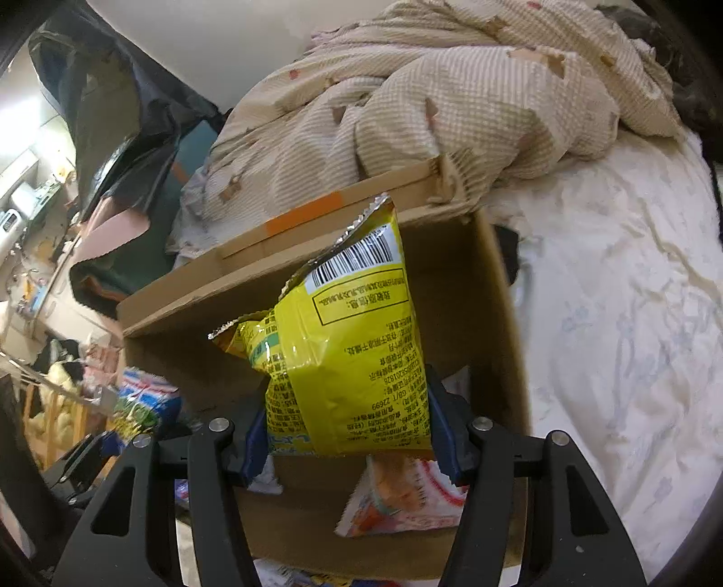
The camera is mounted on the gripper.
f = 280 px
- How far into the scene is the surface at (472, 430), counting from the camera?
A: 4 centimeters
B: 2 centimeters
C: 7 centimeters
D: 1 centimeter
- C
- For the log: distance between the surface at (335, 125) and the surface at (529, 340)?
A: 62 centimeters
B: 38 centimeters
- B
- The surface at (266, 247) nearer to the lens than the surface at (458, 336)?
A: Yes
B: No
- B
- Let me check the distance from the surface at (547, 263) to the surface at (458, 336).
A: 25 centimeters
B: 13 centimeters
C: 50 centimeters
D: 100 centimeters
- B
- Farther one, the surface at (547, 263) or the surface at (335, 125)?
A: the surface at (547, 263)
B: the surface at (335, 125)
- B
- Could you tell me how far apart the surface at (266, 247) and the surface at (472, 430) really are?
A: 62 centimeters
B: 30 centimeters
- B
